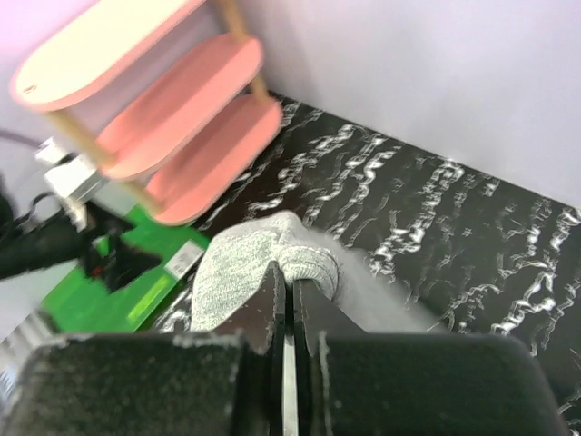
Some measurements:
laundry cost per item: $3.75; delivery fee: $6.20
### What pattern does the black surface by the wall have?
white marble-like veins

### What's the distance from my viewpoint to the pink shelf at (182, 135)? Tell me briefly.
The depth is 61.9 centimeters.

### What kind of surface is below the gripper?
a dark marble-look surface

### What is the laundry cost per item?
$3.75

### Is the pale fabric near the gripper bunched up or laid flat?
bunched up

